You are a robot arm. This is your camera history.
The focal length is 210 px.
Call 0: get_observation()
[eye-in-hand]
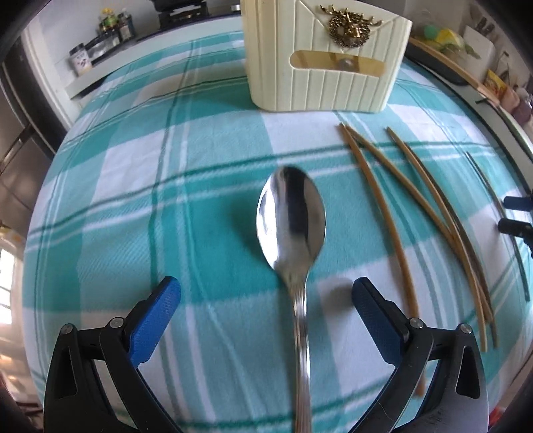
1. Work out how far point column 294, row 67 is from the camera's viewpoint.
roughly 14.1 cm
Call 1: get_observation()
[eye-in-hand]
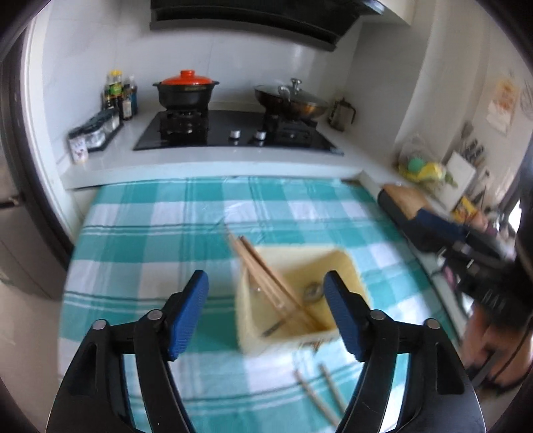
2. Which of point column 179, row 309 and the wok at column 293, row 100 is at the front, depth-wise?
point column 179, row 309
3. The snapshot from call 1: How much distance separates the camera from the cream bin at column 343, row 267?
roughly 28.7 cm
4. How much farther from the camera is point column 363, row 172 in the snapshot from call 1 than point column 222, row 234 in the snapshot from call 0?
55.7 cm
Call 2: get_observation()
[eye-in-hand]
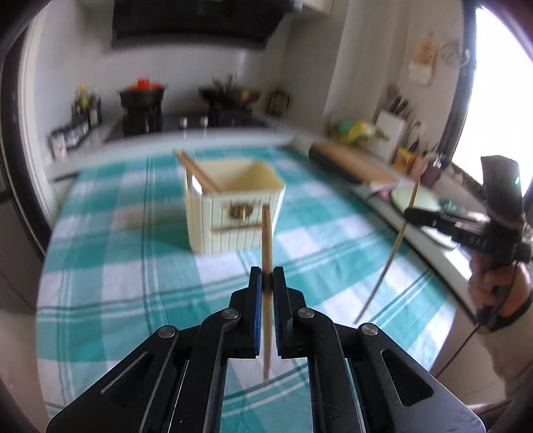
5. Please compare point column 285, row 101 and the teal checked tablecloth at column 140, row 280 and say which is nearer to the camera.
the teal checked tablecloth at column 140, row 280
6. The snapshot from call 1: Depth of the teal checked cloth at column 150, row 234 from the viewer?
roughly 39.2 cm
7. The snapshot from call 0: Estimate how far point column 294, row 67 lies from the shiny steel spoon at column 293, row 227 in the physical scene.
roughly 13.8 cm
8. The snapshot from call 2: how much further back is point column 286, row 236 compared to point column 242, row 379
roughly 22.8 cm
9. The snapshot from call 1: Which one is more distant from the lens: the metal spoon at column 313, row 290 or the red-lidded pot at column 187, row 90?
the red-lidded pot
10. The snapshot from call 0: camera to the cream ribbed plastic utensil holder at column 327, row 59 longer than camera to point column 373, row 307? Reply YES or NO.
YES
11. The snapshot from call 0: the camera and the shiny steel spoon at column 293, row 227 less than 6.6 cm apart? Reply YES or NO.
NO
